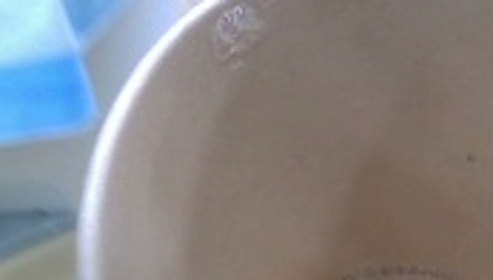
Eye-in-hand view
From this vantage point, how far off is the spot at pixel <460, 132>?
About 11.6cm from the camera.

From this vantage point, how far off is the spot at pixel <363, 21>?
About 9.9cm from the camera.

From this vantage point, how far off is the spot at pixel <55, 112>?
About 16.4cm from the camera.

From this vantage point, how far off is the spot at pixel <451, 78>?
About 10.7cm from the camera.

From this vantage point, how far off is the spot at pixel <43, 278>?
About 20.5cm from the camera.

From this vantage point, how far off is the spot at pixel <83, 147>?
About 26.9cm from the camera.

